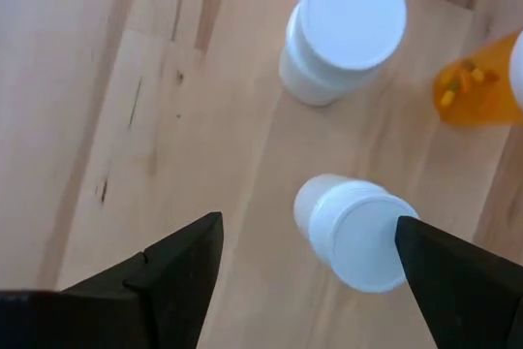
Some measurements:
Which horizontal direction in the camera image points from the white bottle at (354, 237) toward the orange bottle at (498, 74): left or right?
Right

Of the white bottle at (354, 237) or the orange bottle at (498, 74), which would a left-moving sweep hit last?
The white bottle

